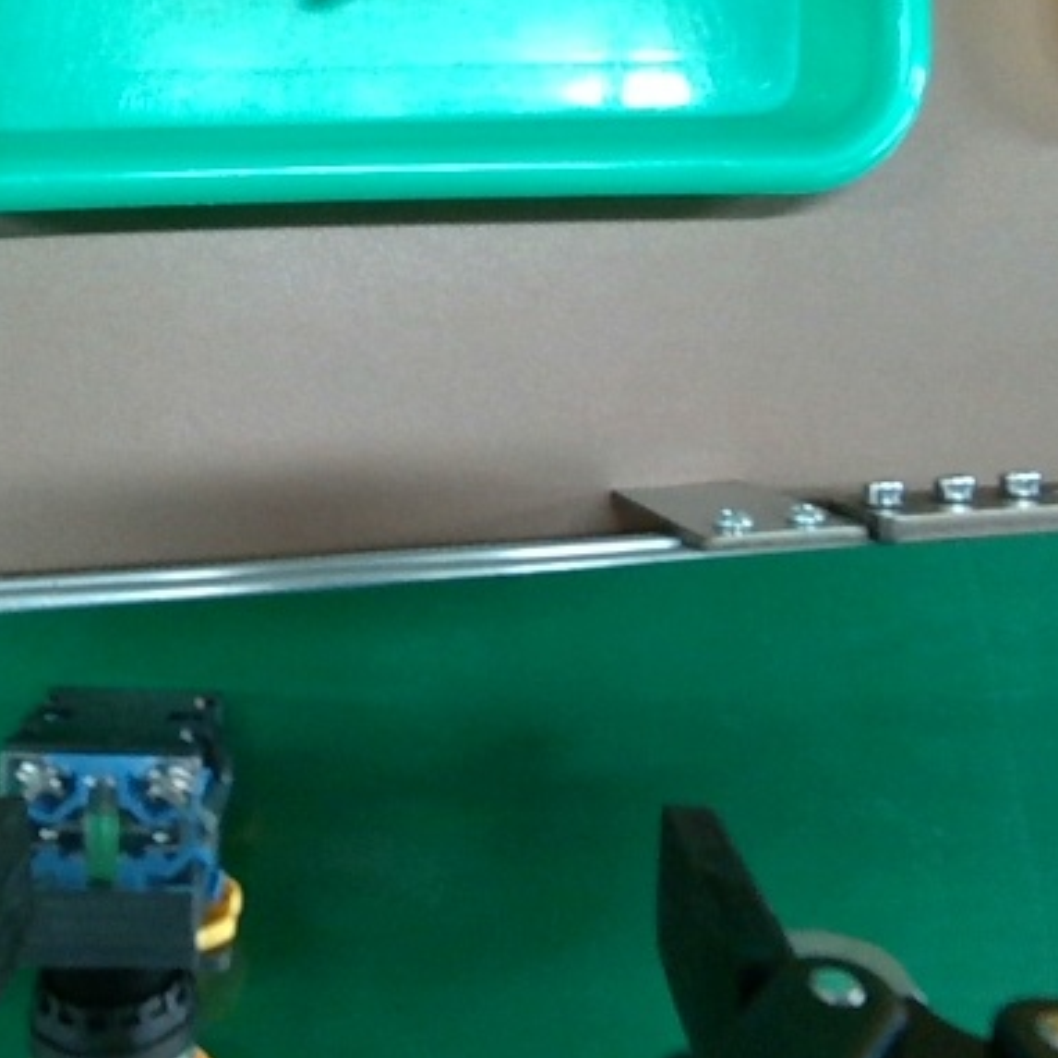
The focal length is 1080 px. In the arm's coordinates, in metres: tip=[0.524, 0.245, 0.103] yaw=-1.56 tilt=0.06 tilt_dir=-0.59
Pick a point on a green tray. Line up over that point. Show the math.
Green tray: pixel (45, 9)
Where the gripper would land: (359, 741)
Error right in the picture ≈ -0.073 m
Error up in the picture ≈ 0.157 m
Picture right, in the arm's axes = (cos(yaw), sin(yaw)) = (cos(-1.56), sin(-1.56)) = (0.011, -1.000)
Picture up, in the arm's axes = (-sin(yaw), cos(yaw)) = (1.000, 0.011)
Move = error right * picture right + error up * picture up = -0.073 * (0.011, -1.000) + 0.157 * (1.000, 0.011) = (0.156, 0.075) m
Target = tip + move = (0.524, 0.245) + (0.156, 0.075) = (0.680, 0.320) m
Distance to move = sqrt(0.156^2 + 0.075^2) = 0.173 m
Lined up to begin with (within 0.02 m)? 0.173 >= 0.02, so no
